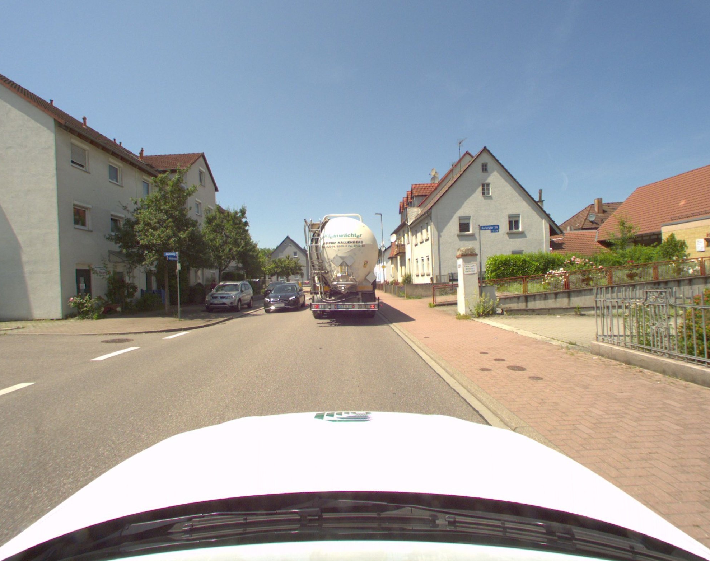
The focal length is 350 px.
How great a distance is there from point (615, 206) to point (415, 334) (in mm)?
46291

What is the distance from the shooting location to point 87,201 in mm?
15619

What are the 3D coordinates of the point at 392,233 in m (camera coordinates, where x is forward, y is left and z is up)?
(47.22, -4.96, 6.23)

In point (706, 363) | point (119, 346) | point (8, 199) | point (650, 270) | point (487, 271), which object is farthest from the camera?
point (487, 271)

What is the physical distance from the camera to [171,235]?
14.7m

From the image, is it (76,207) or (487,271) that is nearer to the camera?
(76,207)

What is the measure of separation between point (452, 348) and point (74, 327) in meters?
12.7

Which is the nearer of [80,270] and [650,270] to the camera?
[80,270]

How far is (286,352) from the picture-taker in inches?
292

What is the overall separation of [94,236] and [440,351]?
671 inches

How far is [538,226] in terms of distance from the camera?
91.6 ft

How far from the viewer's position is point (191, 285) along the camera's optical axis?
24806mm

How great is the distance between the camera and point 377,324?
12081mm

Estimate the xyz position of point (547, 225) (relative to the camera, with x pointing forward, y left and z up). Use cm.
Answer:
(2785, -1489, 419)

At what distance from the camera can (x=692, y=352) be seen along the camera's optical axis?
15.3 feet

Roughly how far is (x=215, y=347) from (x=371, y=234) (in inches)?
249

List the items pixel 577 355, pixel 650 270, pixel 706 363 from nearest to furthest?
pixel 706 363 < pixel 577 355 < pixel 650 270

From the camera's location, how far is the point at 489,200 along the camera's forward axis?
1103 inches

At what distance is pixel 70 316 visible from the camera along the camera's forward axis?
46.0ft

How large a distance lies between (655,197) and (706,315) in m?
36.5

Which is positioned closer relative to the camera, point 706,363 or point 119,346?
point 706,363

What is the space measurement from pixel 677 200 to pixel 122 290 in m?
39.6

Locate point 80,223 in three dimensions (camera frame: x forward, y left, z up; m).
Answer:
(15.41, 12.70, 2.60)
